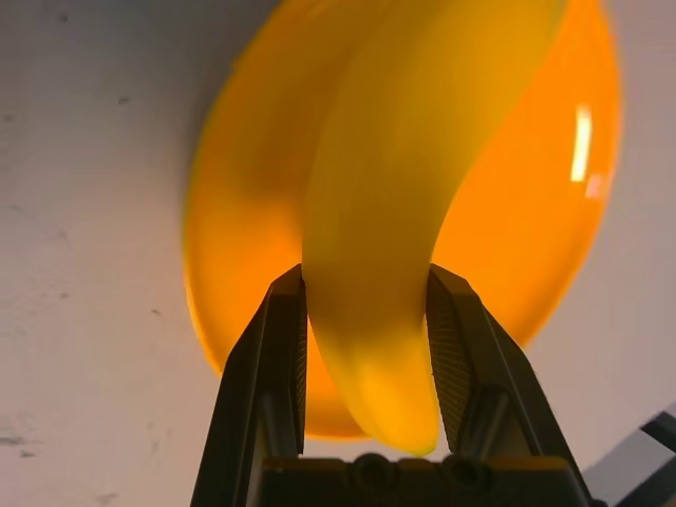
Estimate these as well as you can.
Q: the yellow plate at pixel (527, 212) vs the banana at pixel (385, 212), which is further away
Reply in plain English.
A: Of the yellow plate at pixel (527, 212) and the banana at pixel (385, 212), the more remote from the camera is the yellow plate.
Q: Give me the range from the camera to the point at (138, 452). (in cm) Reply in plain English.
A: The camera is separated from the point at (138, 452) by 16.4cm.
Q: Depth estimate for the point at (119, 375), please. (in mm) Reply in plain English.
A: The range from the camera to the point at (119, 375) is 147mm.
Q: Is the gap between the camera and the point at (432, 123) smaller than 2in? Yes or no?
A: no
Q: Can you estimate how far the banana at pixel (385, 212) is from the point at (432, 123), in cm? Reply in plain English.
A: A straight line from the point at (432, 123) to the banana at pixel (385, 212) would be 2.2cm long.
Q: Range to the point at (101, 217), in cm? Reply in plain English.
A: The distance from the camera to the point at (101, 217) is 12.4cm.
